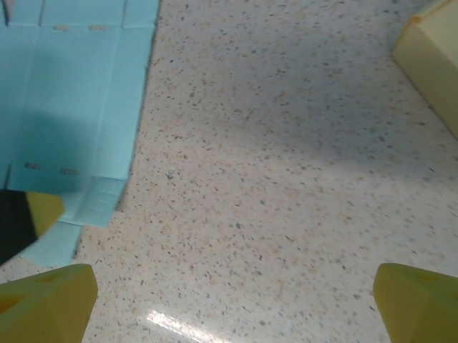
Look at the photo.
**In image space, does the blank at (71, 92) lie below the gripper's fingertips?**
no

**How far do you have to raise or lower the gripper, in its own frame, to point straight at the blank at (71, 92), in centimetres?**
2.3 cm up

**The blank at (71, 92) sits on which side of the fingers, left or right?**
left

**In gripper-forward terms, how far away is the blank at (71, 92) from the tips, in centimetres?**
21.4 cm

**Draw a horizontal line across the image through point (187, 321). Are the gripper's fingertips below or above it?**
above

